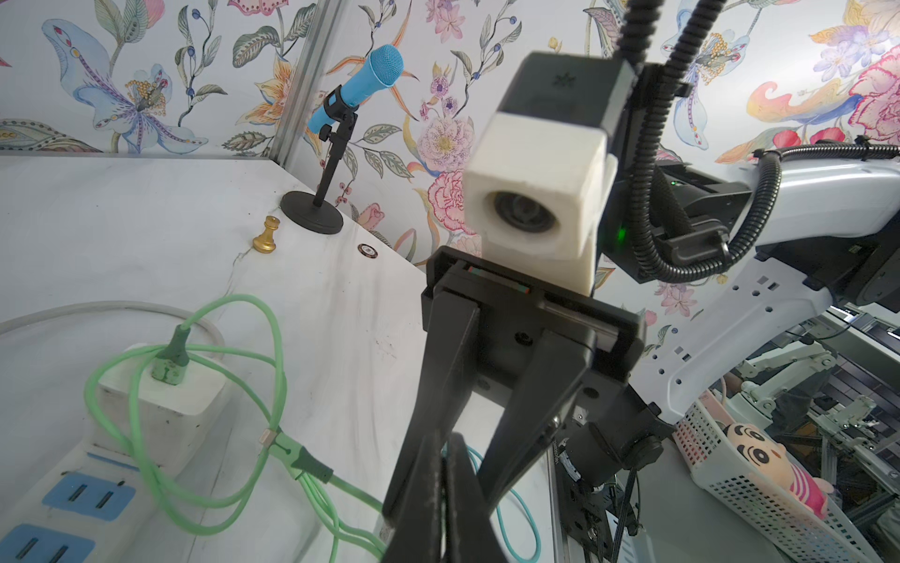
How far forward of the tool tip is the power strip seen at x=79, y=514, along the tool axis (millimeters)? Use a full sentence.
Counting only the direction the gripper points, the power strip seen at x=79, y=514 is ahead of the jaw tips by 30 mm.
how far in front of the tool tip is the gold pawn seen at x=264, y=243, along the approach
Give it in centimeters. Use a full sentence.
The axial distance from the jaws to the gold pawn seen at x=264, y=243 is 34.6 cm.
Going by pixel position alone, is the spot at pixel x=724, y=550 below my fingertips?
Yes.
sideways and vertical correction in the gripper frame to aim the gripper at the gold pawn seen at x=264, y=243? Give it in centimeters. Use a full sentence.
To line the gripper up with the gold pawn seen at x=264, y=243 in its own frame, it should move 25.1 cm left and 7.3 cm down.
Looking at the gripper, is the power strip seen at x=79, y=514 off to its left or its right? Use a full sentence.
To line up with the power strip seen at x=79, y=514, the gripper must shift left.
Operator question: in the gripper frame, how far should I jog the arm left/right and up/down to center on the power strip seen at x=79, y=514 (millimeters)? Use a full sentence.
Aligning the claw with the power strip seen at x=79, y=514 in the end effector's frame takes 187 mm left and 88 mm down.
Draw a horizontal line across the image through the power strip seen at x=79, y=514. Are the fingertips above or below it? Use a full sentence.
In the image, the fingertips are above the power strip seen at x=79, y=514.
